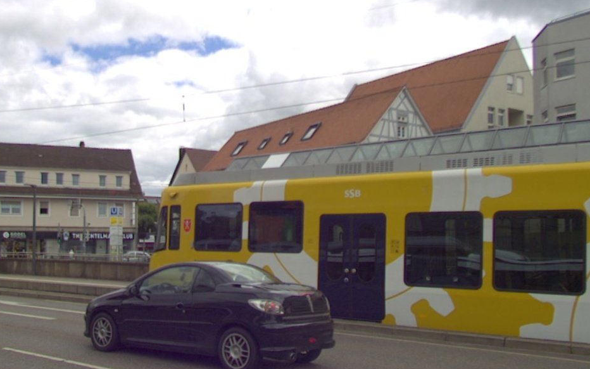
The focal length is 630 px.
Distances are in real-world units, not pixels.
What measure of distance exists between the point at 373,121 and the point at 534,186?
28488mm

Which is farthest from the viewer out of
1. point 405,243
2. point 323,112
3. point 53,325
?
point 323,112

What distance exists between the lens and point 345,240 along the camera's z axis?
1394 cm

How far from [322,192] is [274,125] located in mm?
36866

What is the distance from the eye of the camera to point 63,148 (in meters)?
66.4

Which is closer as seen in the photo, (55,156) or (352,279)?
(352,279)

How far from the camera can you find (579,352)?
35.9ft

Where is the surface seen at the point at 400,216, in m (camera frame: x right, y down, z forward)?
(2.11, 0.65, 13.46)

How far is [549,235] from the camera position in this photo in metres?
12.1

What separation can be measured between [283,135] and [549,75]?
18258mm

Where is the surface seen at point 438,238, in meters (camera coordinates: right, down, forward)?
(3.25, 1.25, 15.34)

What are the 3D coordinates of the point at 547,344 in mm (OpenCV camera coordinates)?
(4150, 2615, 11211)

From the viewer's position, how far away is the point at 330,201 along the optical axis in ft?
46.8

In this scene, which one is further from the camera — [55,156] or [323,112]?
[55,156]

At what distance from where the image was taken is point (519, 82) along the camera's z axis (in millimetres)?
52899

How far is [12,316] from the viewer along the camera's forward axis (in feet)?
42.6

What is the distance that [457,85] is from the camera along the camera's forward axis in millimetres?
52521

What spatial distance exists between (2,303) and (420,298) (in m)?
11.3

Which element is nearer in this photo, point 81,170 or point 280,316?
point 280,316

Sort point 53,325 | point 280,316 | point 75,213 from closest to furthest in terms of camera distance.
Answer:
point 280,316 < point 53,325 < point 75,213

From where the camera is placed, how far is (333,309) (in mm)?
7015

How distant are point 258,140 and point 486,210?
127 ft

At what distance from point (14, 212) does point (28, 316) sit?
5057cm
